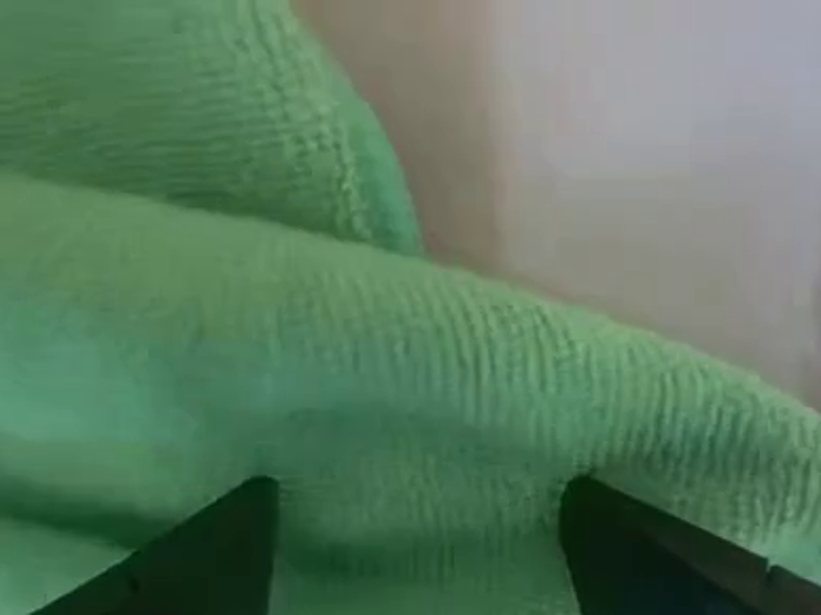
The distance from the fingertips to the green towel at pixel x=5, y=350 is 6.5 cm.
